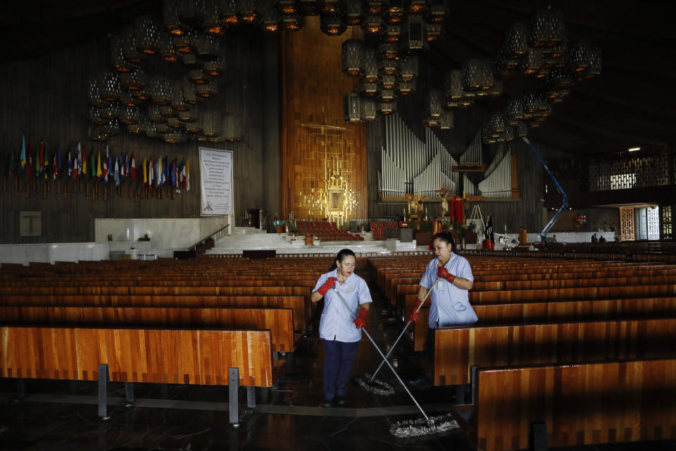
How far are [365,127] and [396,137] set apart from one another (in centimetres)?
167

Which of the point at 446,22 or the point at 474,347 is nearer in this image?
the point at 474,347

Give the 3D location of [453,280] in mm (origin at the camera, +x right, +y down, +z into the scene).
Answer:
(737, 350, 2750)

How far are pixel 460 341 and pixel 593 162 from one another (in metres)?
22.3

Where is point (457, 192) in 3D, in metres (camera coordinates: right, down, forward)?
(6.16, -1.69, 22.16)

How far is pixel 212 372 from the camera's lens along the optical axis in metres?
2.61

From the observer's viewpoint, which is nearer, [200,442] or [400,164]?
[200,442]

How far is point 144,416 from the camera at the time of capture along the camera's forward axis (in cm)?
274

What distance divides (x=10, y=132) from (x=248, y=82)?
388 inches

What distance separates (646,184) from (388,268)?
17.8m

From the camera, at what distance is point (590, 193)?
68.1ft

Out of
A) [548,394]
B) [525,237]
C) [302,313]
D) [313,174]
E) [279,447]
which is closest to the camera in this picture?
[548,394]

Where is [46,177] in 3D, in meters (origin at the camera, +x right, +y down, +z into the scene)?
(-9.83, -1.60, 14.45)

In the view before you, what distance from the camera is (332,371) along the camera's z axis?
2.95m

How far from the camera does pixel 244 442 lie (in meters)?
2.37

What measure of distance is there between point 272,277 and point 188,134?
13.5m

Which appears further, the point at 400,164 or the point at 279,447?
the point at 400,164

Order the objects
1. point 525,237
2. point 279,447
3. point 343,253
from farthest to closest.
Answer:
point 525,237 > point 343,253 > point 279,447

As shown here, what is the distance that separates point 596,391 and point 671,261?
7.43 m

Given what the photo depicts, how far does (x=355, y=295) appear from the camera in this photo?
304 cm

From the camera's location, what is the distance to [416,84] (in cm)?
2278

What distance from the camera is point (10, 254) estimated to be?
459 inches

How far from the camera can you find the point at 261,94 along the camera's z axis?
2086 cm
